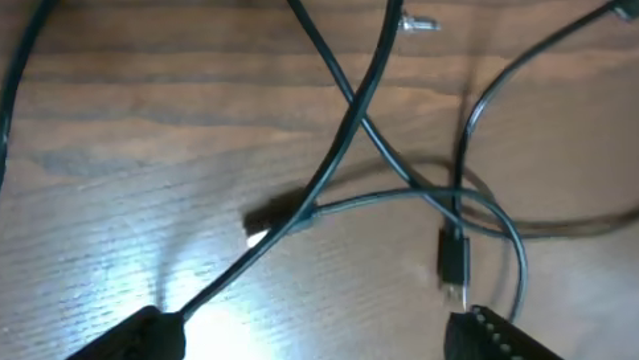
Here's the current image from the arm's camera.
Prompt: For the spot at (315, 290) and the spot at (521, 290), whose distance to the camera is larger?
Response: The spot at (521, 290) is the farther one.

Prompt: For the spot at (283, 234) and the spot at (32, 163), whose distance to the camera is larger?
Response: The spot at (283, 234) is the farther one.

Prompt: For the spot at (500, 39) and the spot at (31, 234), whose distance to the camera is larger?
Response: The spot at (500, 39) is the farther one.

